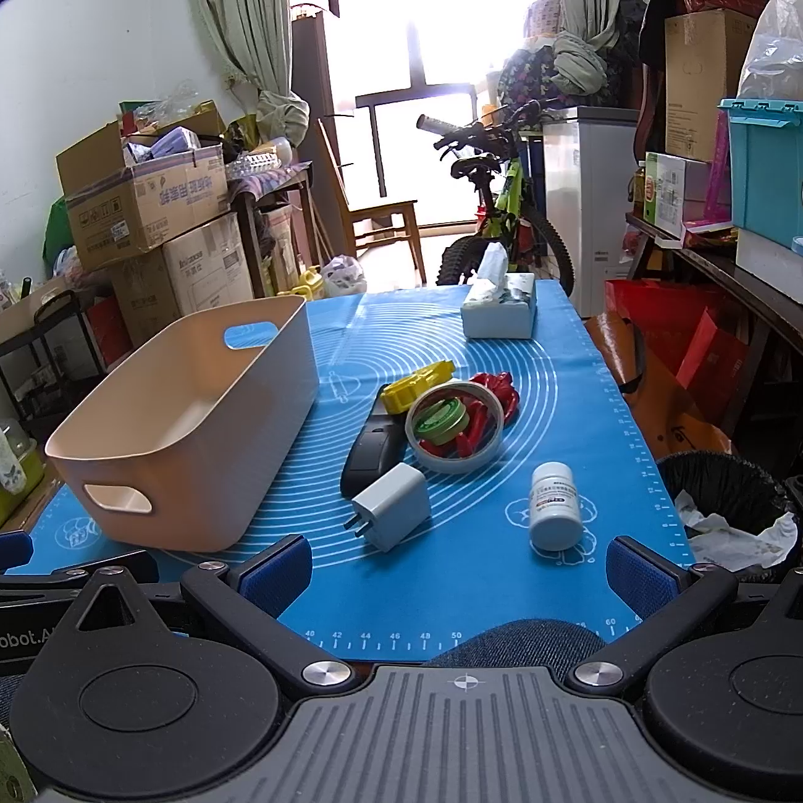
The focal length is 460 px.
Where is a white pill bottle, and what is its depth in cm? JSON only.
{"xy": [551, 506], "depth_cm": 30.7}
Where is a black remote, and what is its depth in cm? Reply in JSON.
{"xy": [368, 454], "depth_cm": 39.4}
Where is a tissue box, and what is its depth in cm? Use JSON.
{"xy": [500, 304], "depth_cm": 57.5}
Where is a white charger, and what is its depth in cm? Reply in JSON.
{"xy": [391, 506], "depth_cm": 31.6}
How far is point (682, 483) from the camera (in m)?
0.676
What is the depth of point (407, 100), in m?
2.618
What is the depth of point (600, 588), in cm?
29.1
